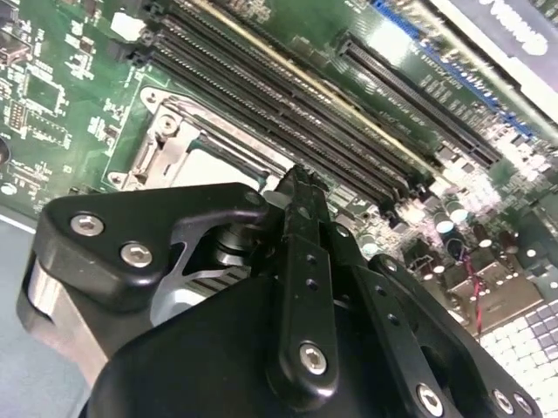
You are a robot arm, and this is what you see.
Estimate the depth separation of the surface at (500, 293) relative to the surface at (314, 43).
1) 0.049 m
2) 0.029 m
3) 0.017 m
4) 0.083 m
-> 1
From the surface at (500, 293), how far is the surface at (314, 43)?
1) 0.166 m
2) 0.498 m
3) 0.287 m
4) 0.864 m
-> 1
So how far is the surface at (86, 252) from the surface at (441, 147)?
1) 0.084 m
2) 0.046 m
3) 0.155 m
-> 3
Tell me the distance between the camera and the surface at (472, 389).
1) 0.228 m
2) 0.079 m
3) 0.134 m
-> 2
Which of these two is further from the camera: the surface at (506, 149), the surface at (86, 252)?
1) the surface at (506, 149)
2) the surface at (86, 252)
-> 1
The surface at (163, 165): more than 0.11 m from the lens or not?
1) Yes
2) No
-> 1
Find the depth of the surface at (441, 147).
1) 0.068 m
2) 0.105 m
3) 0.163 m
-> 3
